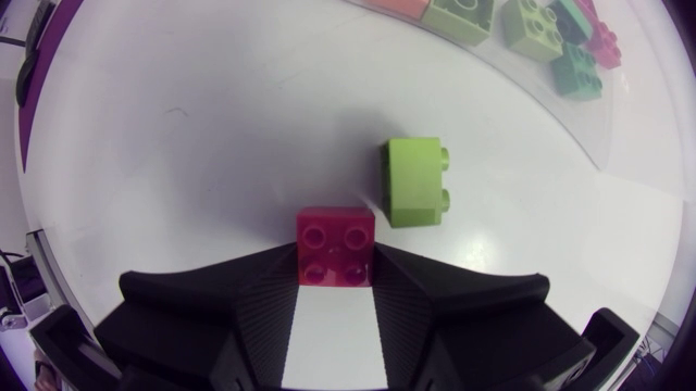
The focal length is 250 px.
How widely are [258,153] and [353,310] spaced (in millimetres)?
95

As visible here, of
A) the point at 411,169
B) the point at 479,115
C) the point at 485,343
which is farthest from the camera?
the point at 479,115

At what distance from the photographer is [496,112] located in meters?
0.11

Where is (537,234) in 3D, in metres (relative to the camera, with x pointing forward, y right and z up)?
(0.110, 0.120, -0.031)

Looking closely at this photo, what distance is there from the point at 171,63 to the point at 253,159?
0.09 metres

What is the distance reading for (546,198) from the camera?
108 mm

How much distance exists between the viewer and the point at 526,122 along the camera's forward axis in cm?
10.6

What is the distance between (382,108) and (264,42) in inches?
2.80

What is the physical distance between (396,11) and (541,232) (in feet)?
0.49

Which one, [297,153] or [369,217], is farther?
[297,153]

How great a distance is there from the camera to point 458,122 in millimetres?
109

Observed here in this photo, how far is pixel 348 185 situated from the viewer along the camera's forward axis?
11.5 cm

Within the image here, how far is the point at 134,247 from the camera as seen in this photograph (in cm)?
12.8

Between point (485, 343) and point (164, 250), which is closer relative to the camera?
point (485, 343)

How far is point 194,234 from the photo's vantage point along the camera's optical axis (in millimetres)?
123

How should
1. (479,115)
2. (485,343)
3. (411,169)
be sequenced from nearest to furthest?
(485,343), (411,169), (479,115)

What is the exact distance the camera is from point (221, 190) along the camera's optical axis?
0.391 feet

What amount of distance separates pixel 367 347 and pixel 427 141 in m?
0.12

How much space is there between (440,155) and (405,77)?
0.05 m

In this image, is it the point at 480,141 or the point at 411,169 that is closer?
the point at 411,169

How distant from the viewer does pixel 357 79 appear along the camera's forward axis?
4.37 inches

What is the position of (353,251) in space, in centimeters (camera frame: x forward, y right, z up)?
(9.4, 0.6, -2.7)

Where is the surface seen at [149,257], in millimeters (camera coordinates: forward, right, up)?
(127, -129, -51)
